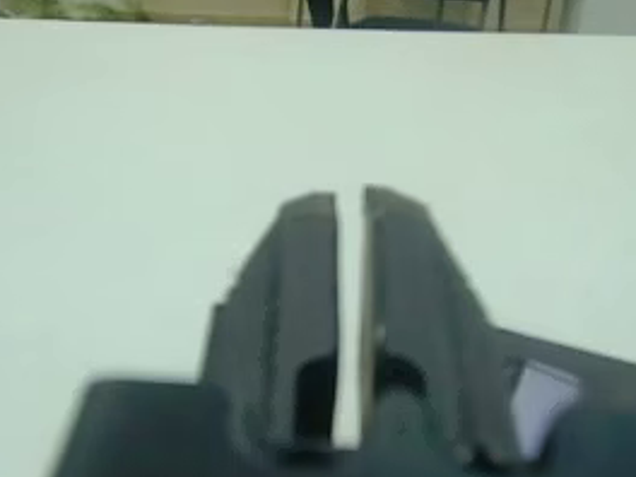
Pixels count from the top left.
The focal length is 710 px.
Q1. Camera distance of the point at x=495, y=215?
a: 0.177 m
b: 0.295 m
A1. b

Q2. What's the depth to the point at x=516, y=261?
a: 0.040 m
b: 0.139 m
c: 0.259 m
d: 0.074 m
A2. c

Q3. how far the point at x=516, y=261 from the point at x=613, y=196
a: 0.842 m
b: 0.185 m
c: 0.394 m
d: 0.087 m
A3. d

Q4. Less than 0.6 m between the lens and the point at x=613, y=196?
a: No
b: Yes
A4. b

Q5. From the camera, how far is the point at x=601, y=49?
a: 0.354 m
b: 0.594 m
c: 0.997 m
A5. b

